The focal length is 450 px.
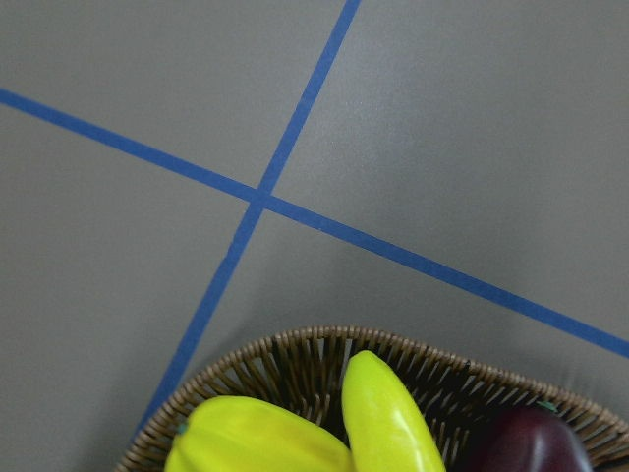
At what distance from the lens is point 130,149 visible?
29.2 cm

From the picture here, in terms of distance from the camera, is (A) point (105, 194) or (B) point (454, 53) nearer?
(A) point (105, 194)

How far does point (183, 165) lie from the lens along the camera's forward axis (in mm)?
293

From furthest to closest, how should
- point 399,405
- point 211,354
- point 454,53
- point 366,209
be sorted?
point 454,53, point 366,209, point 211,354, point 399,405

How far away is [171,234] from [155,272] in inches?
1.00

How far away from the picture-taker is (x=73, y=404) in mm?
256

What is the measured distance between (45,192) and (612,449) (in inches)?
14.05

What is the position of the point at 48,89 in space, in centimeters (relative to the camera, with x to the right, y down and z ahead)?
(-17.5, -9.5, 29.7)

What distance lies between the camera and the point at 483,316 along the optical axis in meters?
0.29

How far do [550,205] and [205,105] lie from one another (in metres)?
0.24

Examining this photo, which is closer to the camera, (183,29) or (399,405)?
(399,405)

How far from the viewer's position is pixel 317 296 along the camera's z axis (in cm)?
28.2

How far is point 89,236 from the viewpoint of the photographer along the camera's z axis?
27.8 cm

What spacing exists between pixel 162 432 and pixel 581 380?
253 millimetres

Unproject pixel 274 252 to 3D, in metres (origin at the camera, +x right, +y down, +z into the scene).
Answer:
(-0.025, 0.011, 0.286)

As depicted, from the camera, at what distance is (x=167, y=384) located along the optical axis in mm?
263

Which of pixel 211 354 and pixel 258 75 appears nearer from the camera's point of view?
pixel 211 354

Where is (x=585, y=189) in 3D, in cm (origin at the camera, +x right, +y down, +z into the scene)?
(18.9, -3.2, 31.6)

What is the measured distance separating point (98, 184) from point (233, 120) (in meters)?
0.10

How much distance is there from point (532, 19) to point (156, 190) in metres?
0.30

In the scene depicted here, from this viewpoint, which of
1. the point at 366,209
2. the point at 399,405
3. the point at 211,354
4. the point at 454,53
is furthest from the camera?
the point at 454,53

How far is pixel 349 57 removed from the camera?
1.059 feet

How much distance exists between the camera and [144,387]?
262mm
